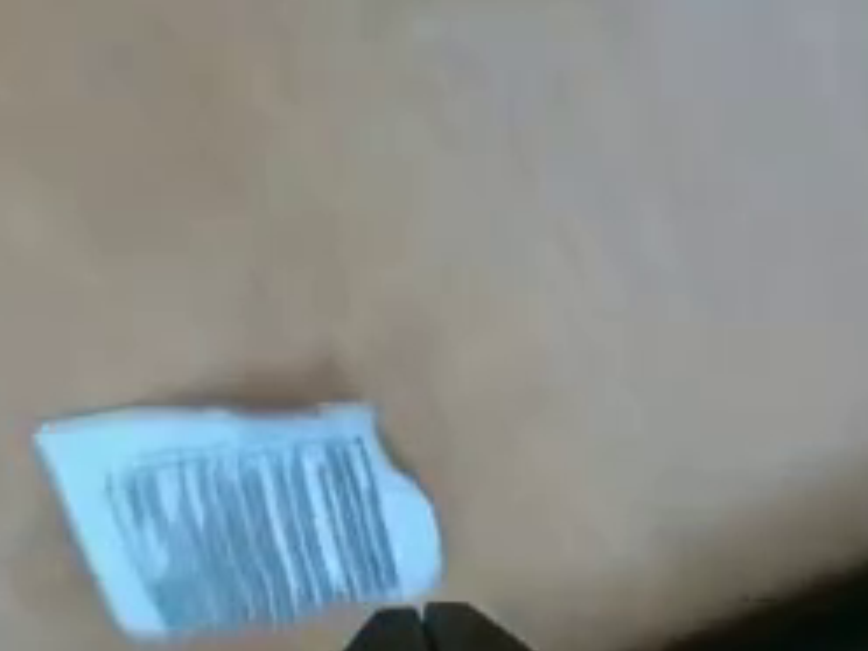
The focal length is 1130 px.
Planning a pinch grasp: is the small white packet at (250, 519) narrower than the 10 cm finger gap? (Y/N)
Y
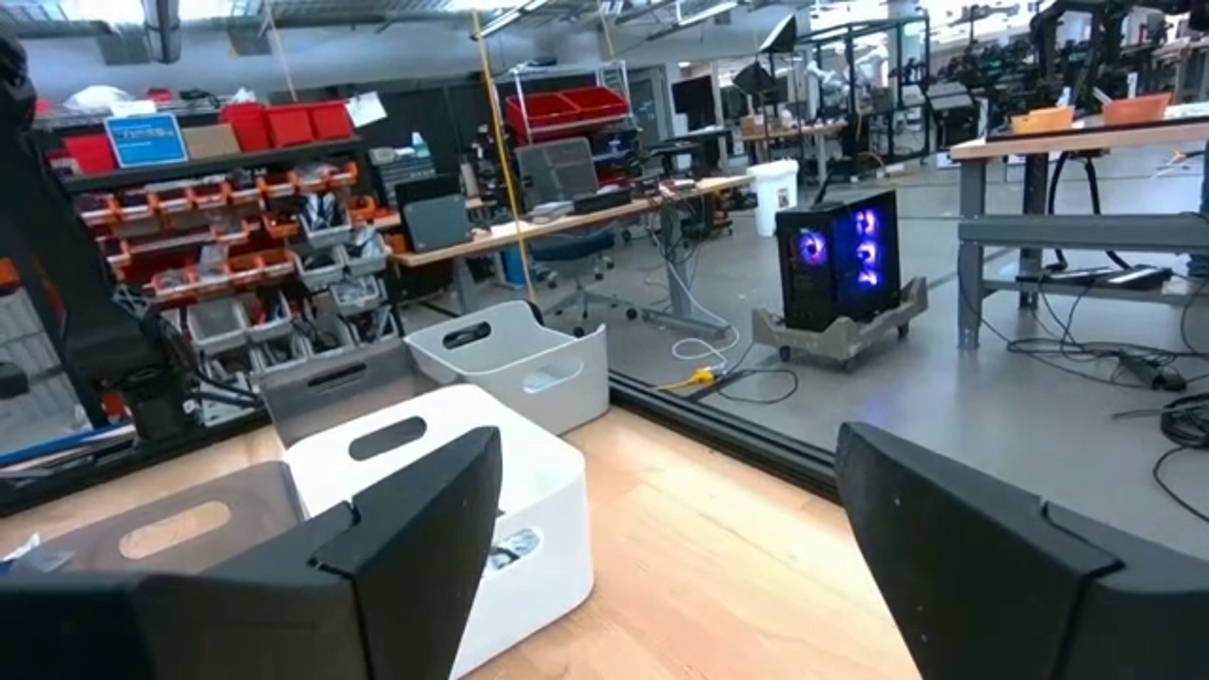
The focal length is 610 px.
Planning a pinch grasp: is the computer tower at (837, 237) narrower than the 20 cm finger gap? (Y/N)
N
